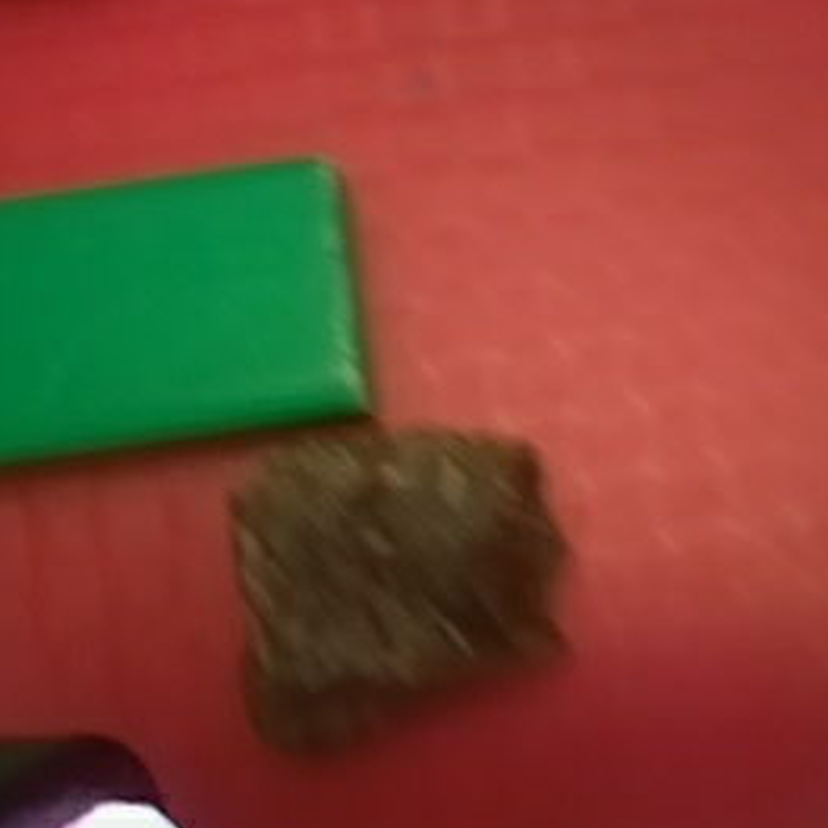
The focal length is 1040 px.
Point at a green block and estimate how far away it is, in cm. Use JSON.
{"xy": [73, 319], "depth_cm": 11.4}
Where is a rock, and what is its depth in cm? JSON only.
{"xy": [395, 580], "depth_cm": 10.0}
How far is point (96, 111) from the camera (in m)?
0.129
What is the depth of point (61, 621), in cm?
12.2
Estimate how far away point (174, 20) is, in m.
0.131
